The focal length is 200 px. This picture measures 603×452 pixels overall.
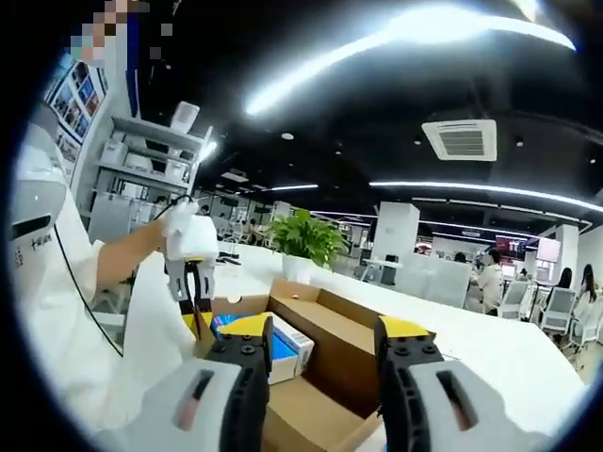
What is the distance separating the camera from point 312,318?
1.074ft

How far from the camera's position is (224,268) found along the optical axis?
79.8 centimetres

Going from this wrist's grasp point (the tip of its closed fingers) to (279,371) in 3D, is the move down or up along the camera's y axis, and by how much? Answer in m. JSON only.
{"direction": "down", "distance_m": 0.141}

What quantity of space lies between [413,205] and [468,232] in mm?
1702

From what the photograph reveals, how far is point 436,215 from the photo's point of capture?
4.51 metres

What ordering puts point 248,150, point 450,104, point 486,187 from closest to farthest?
point 450,104 → point 486,187 → point 248,150

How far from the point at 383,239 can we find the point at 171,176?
192.33 inches

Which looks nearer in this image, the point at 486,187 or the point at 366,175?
the point at 486,187

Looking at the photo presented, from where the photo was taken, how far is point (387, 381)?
6.1 cm

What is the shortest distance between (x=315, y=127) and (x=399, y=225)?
3.40 metres

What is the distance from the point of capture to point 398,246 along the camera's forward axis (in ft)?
15.97

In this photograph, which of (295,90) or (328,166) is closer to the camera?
(295,90)

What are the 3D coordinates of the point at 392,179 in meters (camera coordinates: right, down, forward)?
(1.587, -1.068, 3.932)

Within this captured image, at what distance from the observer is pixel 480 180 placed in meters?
2.58

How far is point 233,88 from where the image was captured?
2.09 m

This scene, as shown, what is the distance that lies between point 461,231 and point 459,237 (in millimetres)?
181

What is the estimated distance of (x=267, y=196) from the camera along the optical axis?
5263 millimetres

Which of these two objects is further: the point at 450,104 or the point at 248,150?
the point at 248,150

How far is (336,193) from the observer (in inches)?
206.19

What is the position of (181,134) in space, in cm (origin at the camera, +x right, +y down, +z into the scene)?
(-155.9, -109.1, 167.8)

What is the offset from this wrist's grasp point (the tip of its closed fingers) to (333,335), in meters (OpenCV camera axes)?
(0.010, 0.095, 0.124)

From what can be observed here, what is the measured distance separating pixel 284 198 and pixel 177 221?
5.26 m

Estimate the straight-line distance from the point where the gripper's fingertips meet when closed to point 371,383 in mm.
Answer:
167

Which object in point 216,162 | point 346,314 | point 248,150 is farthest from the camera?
point 216,162

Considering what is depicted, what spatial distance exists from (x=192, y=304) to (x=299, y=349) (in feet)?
0.56

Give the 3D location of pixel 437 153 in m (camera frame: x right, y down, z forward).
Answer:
(1.718, -1.085, 2.327)

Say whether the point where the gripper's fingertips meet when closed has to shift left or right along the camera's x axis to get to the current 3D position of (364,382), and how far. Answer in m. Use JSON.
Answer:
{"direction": "right", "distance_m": 0.049}
